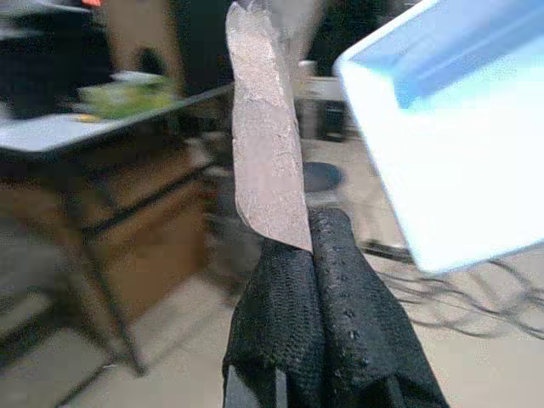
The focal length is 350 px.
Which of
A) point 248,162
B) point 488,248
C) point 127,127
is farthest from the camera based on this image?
point 127,127

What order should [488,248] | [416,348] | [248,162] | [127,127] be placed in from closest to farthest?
[416,348], [248,162], [488,248], [127,127]

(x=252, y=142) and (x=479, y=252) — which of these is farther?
(x=479, y=252)

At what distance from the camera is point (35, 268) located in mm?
877

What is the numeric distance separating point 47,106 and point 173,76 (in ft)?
1.196

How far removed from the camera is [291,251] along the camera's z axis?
7.4 centimetres

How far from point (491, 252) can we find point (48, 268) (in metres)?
1.009

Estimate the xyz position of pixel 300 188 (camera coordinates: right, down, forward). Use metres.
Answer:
(0.007, -0.004, 0.084)

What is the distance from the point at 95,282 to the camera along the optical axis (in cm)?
90.5

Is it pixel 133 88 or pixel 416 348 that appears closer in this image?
pixel 416 348

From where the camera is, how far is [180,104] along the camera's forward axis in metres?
0.974

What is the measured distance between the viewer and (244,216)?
0.076 metres

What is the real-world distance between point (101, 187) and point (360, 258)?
0.972 m

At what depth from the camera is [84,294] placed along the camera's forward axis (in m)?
0.982

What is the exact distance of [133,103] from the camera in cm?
88.8

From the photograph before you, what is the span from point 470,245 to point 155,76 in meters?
0.949

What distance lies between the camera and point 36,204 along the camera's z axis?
962 mm

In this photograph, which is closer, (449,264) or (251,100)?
(251,100)

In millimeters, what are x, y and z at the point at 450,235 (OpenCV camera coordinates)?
(83, 14, 157)

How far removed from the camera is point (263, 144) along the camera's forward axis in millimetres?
89

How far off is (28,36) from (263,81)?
3.606 feet

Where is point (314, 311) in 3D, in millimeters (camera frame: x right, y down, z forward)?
(8, 19, 62)
